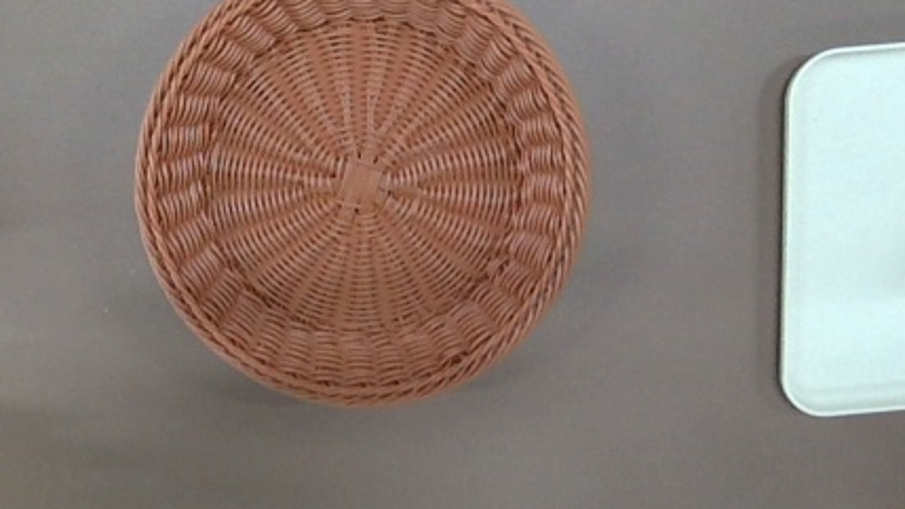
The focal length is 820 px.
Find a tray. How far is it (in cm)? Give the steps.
Position in the image: (893, 233)
Edges: (898, 43), (898, 410)
Size in pixels = 410 - 43 = 367 px
Physical size ~ 26.7 cm
Depth = focal length * physical size / size in pixels = 820 * 26.7 / 367 = 59.7 cm
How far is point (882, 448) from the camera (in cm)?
61.7
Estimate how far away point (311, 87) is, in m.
0.557
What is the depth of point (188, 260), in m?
0.557
